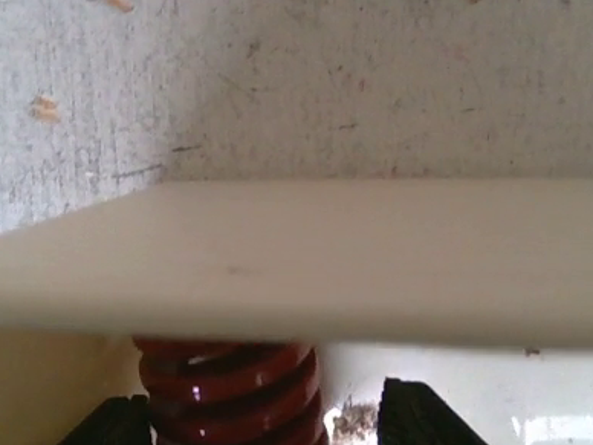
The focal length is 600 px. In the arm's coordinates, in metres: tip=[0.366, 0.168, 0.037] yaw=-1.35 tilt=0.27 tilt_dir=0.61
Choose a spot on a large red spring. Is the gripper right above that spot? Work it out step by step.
Large red spring: at (242, 439)
Where the gripper would land: (255, 416)
Error right in the picture ≈ 0.000 m
Error up in the picture ≈ 0.003 m
Picture right, in the arm's axes = (cos(yaw), sin(yaw)) = (cos(-1.35), sin(-1.35)) = (0.219, -0.976)
Picture up, in the arm's axes = (-sin(yaw), cos(yaw)) = (0.976, 0.219)
Move = error right × picture right + error up × picture up = 0.000 × (0.219, -0.976) + 0.003 × (0.976, 0.219) = (0.003, 0.001) m
New position = tip + move = (0.366, 0.168) + (0.003, 0.001) = (0.369, 0.169) m
Length of the move = √(0.003² + 0.001²) = 0.003 m
Lined up (within 0.02 m)? 0.003 < 0.02, so yes
